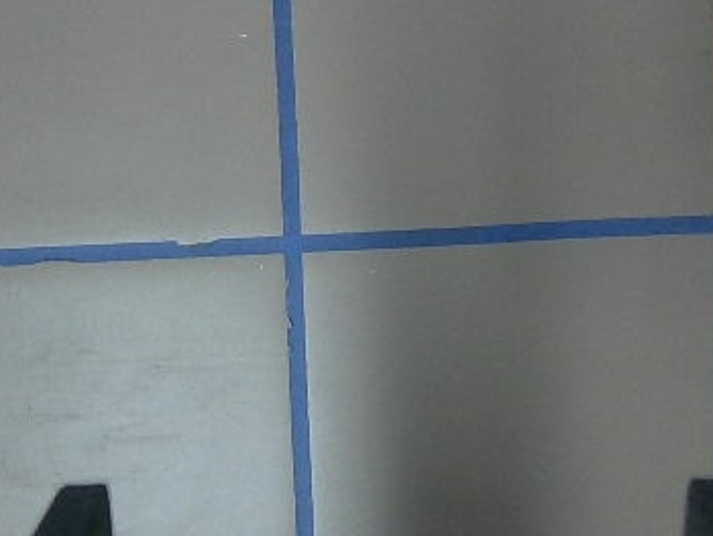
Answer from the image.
Operator: what is distance between the spot at pixel (86, 7) and the spot at pixel (546, 235)
Use centimeters. Reply in plain English.
Robot: The spot at pixel (86, 7) and the spot at pixel (546, 235) are 28.0 cm apart.
Operator: what depth is the spot at pixel (86, 7) at
Use centimeters. Reply in plain English.
Robot: Looking through the camera, the spot at pixel (86, 7) is about 51.8 cm away.
Operator: Under 110 cm from the camera, the spot at pixel (546, 235)?
Robot: yes
Operator: How far into the scene is the spot at pixel (190, 219), counting from the camera? Use centimeters. Reply in plain English.
Robot: The z-distance from the camera to the spot at pixel (190, 219) is 52.1 cm.
